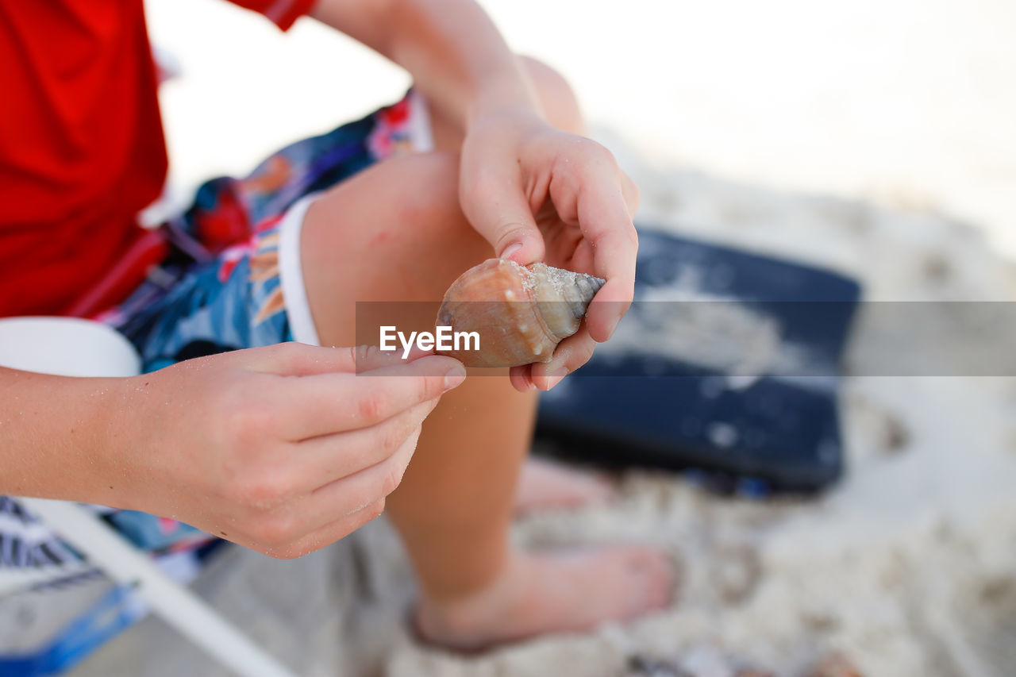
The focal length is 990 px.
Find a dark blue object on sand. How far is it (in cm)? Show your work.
Pixel: (714, 372)
Edge pixels: (537, 424), (845, 336)
Size in the image = sqrt((845 - 537)^2 + (424 - 336)^2) = 320 px
True size ≈ 30.4 cm
Depth = focal length * true size / size in the image = 990 * 30.4 / 320 = 94.0 cm
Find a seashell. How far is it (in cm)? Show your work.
Pixel: (516, 311)
Edge pixels: (439, 325), (603, 282)
Size in the image = sqrt((603 - 439)^2 + (325 - 282)^2) = 170 px
True size ≈ 8.5 cm
Depth = focal length * true size / size in the image = 990 * 8.5 / 170 = 49.5 cm
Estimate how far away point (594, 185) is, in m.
0.523
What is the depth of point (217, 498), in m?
0.453
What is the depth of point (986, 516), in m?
0.814
